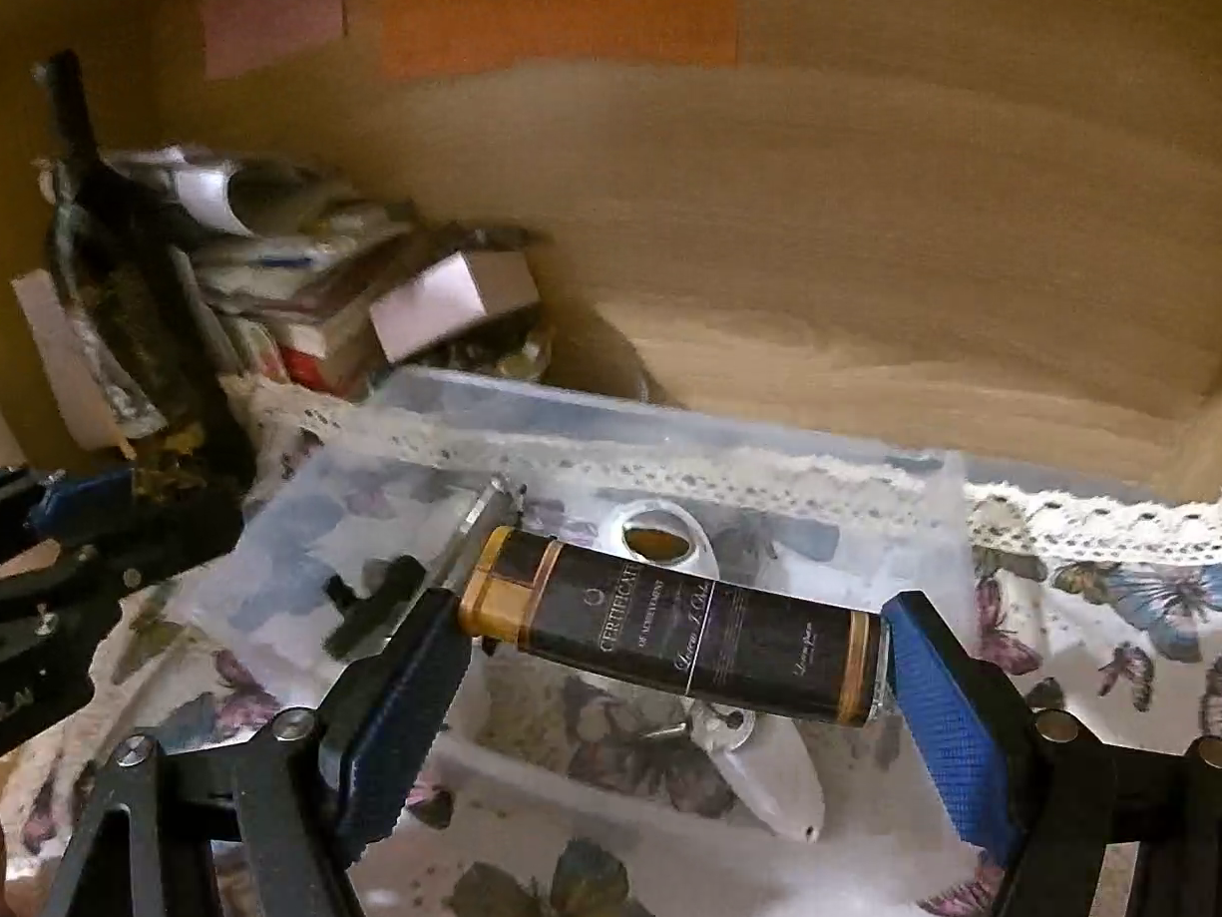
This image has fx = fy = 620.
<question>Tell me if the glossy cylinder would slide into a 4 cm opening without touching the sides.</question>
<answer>Yes.</answer>
